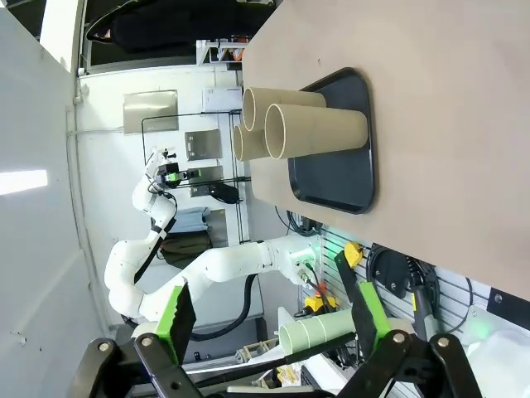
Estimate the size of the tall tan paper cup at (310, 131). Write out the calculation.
Real span ≈ 17.0 cm
Edges: (265, 131), (367, 131)
Span in the image = 367 − 265 = 102 px
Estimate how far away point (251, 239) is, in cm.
461.2
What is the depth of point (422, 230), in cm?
38.9
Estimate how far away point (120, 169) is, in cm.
395.4
